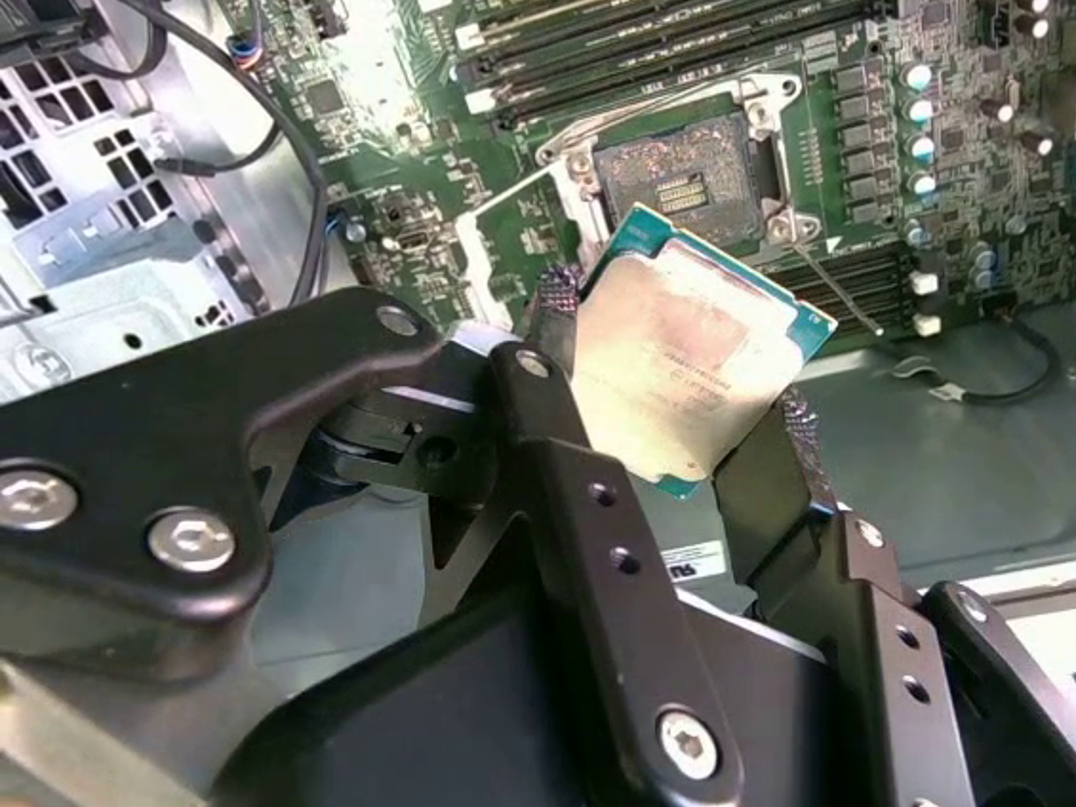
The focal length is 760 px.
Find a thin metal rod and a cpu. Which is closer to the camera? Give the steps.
Thin metal rod: pixel (838, 288), depth ≈ 30.3 cm
Cpu: pixel (696, 356), depth ≈ 14.0 cm
Depths: 14.0 < 30.3
Closer to the camera: cpu
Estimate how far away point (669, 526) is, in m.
0.28
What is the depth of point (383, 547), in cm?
32.3
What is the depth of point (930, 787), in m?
0.07
